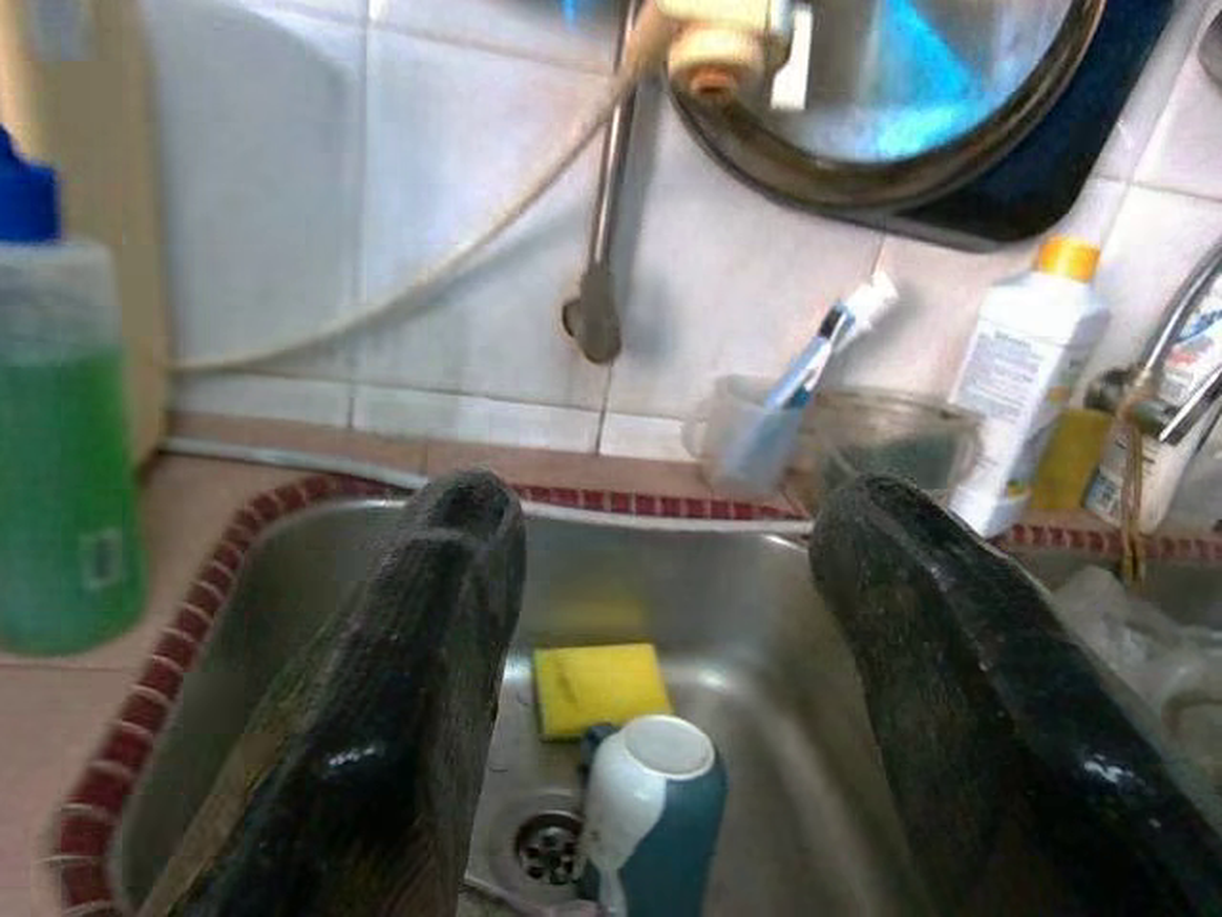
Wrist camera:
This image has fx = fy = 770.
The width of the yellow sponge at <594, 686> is 6 centimeters.
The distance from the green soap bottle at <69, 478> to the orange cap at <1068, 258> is 62 centimeters.
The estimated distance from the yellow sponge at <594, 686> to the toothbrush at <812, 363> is 28 centimeters.
